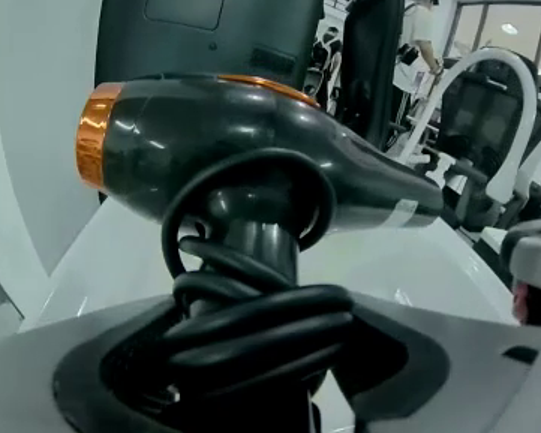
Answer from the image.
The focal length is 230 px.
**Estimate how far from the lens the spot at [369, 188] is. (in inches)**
approx. 5.0 inches

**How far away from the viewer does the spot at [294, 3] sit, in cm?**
approx. 38.3 centimetres

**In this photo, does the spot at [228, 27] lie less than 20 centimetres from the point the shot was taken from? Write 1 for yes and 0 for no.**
0

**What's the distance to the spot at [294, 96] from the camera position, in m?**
approx. 0.104 metres

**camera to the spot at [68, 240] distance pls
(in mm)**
approx. 357 millimetres

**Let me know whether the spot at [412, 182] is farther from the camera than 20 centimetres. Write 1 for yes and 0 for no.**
0

